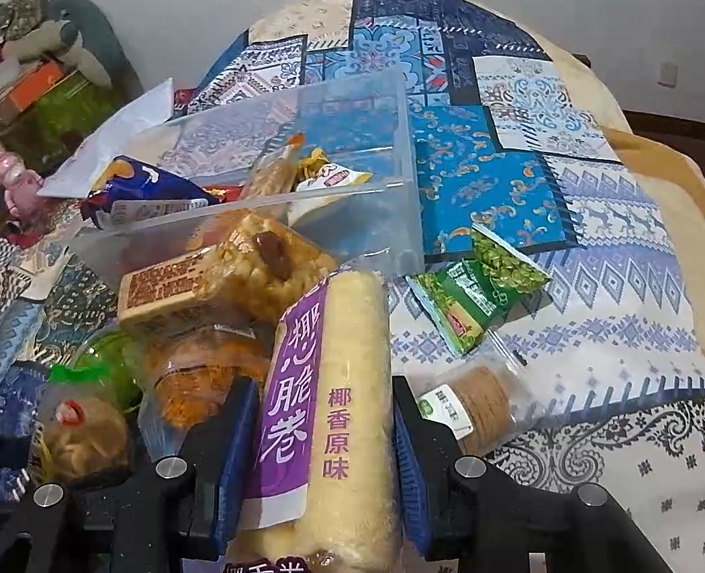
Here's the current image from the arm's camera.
### Determine whether the spot at (x=76, y=291) or the spot at (x=193, y=277) is closer to the camera.
The spot at (x=193, y=277).

### What's the distance from my viewpoint to the spot at (x=566, y=46)?
1.141 m.

### Is the spot at (x=362, y=449) farther from the camera than the spot at (x=577, y=248), or is it the other way around?
The spot at (x=577, y=248).

